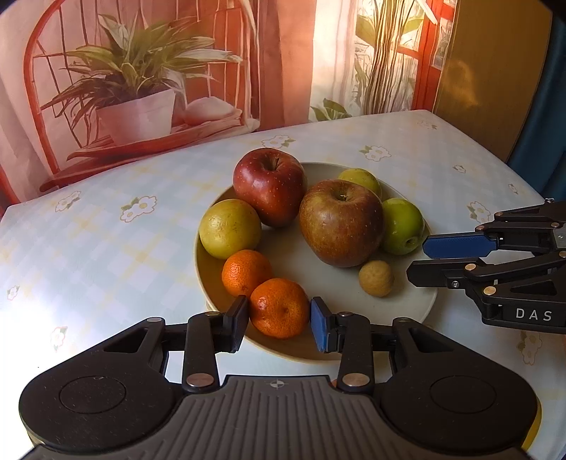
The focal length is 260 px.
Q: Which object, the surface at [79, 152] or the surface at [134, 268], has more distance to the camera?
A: surface at [79, 152]
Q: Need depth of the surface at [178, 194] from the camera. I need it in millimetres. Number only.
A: 275
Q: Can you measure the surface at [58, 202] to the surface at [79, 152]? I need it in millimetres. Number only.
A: 149
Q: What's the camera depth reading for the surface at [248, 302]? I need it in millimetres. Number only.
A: 152
